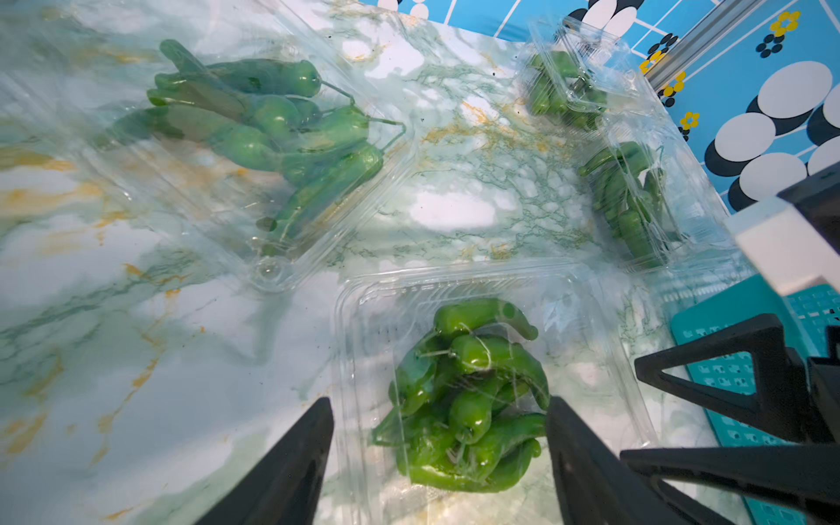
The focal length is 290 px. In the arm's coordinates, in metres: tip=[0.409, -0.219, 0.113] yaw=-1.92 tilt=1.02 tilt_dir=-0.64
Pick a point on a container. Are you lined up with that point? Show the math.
Container: at (386, 309)
Where the gripper would land, going straight down: (365, 412)
Error right in the picture ≈ 0.008 m
Error up in the picture ≈ 0.060 m
Picture right, in the arm's axes = (cos(yaw), sin(yaw)) = (cos(-1.92), sin(-1.92)) = (-0.342, -0.940)
Picture up, in the arm's axes = (-sin(yaw), cos(yaw)) = (0.940, -0.342)
Move = error right · picture right + error up · picture up = 0.008 · (-0.342, -0.940) + 0.060 · (0.940, -0.342) = (0.054, -0.028) m
Target = tip + move = (0.409, -0.219) + (0.054, -0.028) = (0.463, -0.247) m
Length of the move = √(0.054² + (-0.028)²) = 0.061 m
Lined up (within 0.02 m)? 0.061 ≥ 0.02, so no
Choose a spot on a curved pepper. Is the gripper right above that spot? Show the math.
Curved pepper: at (462, 318)
Where the gripper would land, going straight down: (365, 412)
Error right in the picture ≈ 0.050 m
Error up in the picture ≈ 0.051 m
Picture right, in the arm's axes = (cos(yaw), sin(yaw)) = (cos(-1.92), sin(-1.92)) = (-0.342, -0.940)
Picture up, in the arm's axes = (-sin(yaw), cos(yaw)) = (0.940, -0.342)
Move = error right · picture right + error up · picture up = 0.050 · (-0.342, -0.940) + 0.051 · (0.940, -0.342) = (0.031, -0.064) m
Target = tip + move = (0.409, -0.219) + (0.031, -0.064) = (0.440, -0.283) m
Length of the move = √(0.031² + (-0.064)²) = 0.071 m
Lined up (within 0.02 m)? 0.071 ≥ 0.02, so no
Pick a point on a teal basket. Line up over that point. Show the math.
Teal basket: at (739, 298)
Where the gripper would land, going straight down: (365, 412)
Error right in the picture ≈ 0.302 m
Error up in the picture ≈ 0.081 m
Picture right, in the arm's axes = (cos(yaw), sin(yaw)) = (cos(-1.92), sin(-1.92)) = (-0.342, -0.940)
Picture up, in the arm's axes = (-sin(yaw), cos(yaw)) = (0.940, -0.342)
Move = error right · picture right + error up · picture up = 0.302 · (-0.342, -0.940) + 0.081 · (0.940, -0.342) = (-0.027, -0.312) m
Target = tip + move = (0.409, -0.219) + (-0.027, -0.312) = (0.382, -0.531) m
Length of the move = √((-0.027)² + (-0.312)²) = 0.313 m
Lined up to begin with (within 0.02 m)? 0.313 ≥ 0.02, so no
